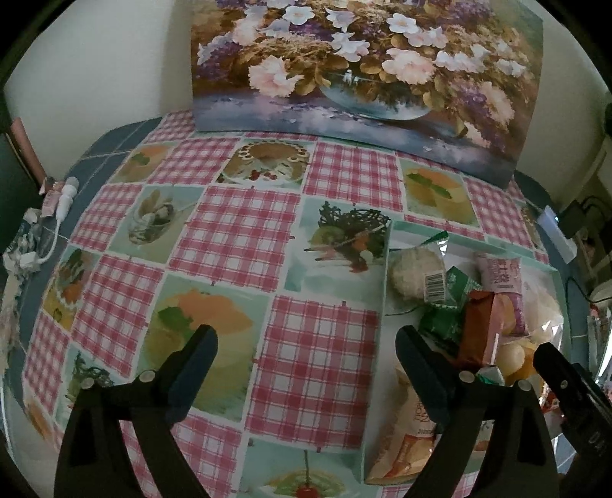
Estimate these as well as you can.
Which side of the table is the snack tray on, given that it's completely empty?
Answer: The tray isn't empty; it holds several packaged items and sits on the right side of the table.
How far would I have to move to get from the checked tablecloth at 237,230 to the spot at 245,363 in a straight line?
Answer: About 136 mm
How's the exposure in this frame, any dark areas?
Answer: The lighting is fairly dim and the corners of the frame are black.
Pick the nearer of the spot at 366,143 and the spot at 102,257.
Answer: The spot at 102,257
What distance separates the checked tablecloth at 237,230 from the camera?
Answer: About 242 mm
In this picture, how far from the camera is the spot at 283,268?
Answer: About 220 mm
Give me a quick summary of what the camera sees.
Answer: Two black gripper fingers are over a table with a red and white checked, food-print cloth, with a tray of packaged items on the right and a floral painting at the back.
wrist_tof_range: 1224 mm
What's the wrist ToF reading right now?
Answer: The wrist ToF reads 1224 mm.
